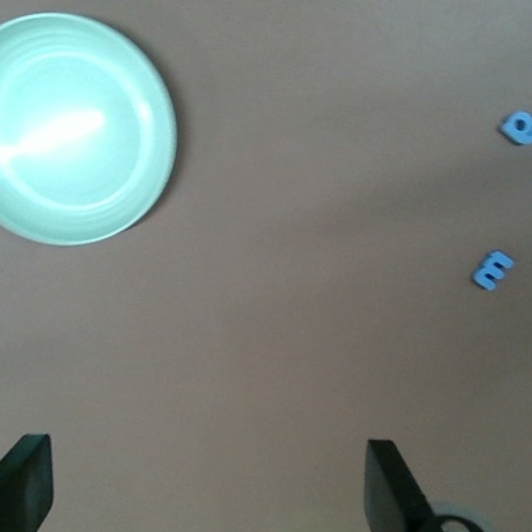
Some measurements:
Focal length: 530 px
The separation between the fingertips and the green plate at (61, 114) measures 0.406 metres.
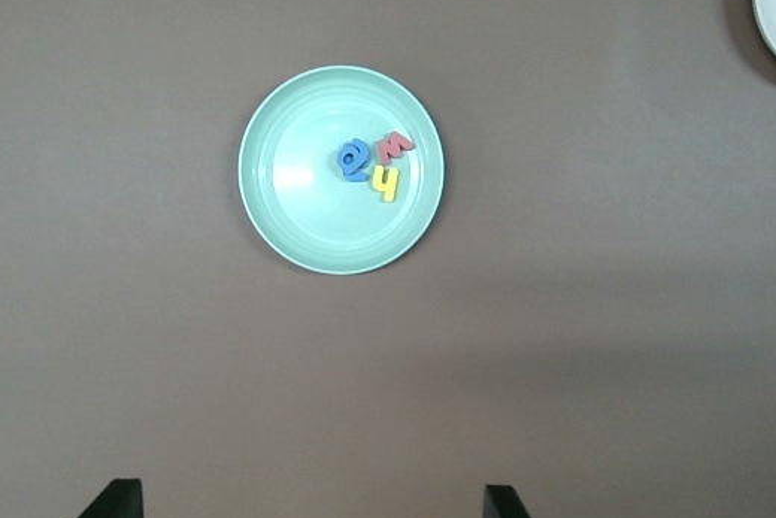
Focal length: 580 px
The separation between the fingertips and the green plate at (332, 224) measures 0.441 metres.
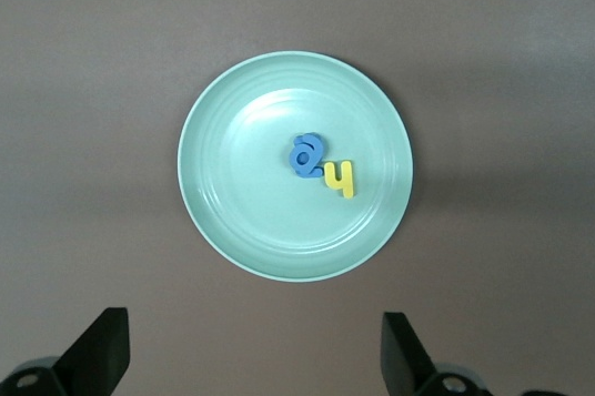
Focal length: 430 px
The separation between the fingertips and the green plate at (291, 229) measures 0.229 metres.
